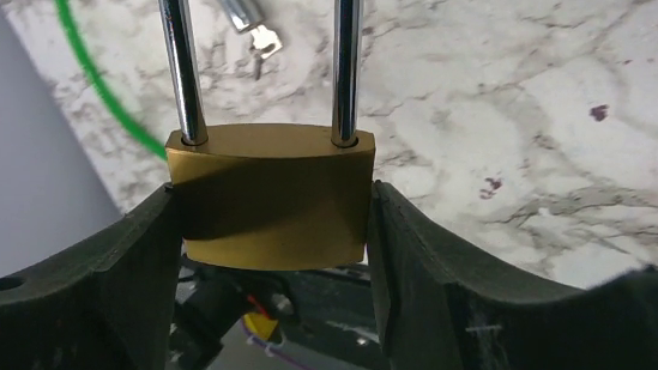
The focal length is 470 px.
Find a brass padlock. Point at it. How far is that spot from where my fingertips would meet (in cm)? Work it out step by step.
Where the fingertips would meet: at (283, 191), depth ≈ 14.9 cm
Brass padlock: at (272, 195), depth ≈ 12.9 cm
Ahead = object depth - fingertip depth = 12.9 - 14.9 = -2.0 cm
Right of the fingertips ≈ -0.2 cm
Down from the fingertips ≈ -0.2 cm
Straight-line distance = sqrt(ahead^2 + right^2 + down^2) = sqrt((-2.0)^2 + (-0.2)^2 + (-0.2)^2) = 2.0 cm
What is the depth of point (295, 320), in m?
0.544
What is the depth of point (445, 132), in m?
0.302
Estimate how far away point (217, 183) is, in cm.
12.9
